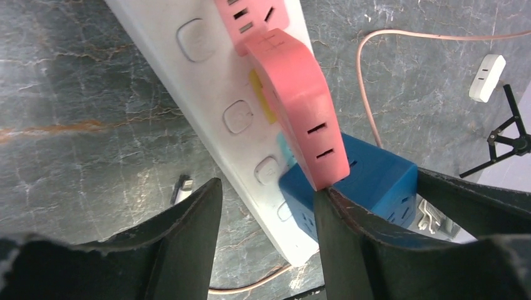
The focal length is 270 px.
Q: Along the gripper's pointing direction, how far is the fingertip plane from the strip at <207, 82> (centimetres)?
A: 2.1cm
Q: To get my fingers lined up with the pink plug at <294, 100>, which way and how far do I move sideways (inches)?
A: right: 0.4in
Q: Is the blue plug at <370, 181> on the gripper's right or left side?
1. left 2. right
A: 2
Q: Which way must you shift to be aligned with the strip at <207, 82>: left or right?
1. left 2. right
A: 1
